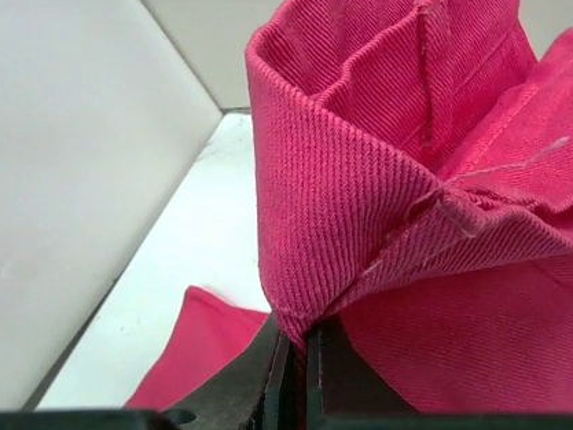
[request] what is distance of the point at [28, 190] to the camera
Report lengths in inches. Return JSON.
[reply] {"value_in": 30.9}
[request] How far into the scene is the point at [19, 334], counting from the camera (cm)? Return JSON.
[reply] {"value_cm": 80.1}
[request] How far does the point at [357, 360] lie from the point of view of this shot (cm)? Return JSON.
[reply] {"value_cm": 9.7}
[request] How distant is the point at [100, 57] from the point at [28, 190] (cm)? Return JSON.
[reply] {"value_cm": 22.4}
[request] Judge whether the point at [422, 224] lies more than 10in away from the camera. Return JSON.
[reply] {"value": false}
